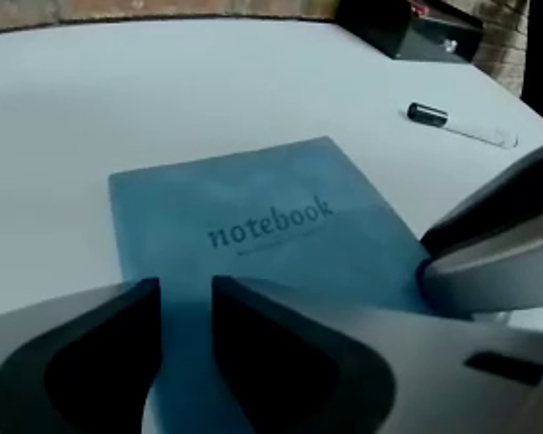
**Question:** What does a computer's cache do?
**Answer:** It keeps frequently used data close at hand so it can be accessed faster.

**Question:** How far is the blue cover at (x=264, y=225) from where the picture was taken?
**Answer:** 15.1 centimeters

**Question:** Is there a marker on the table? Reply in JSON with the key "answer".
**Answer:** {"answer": "yes"}

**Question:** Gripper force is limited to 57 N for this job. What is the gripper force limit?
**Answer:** The gripper force limit is 57 N.

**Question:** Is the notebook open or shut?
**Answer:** Shut

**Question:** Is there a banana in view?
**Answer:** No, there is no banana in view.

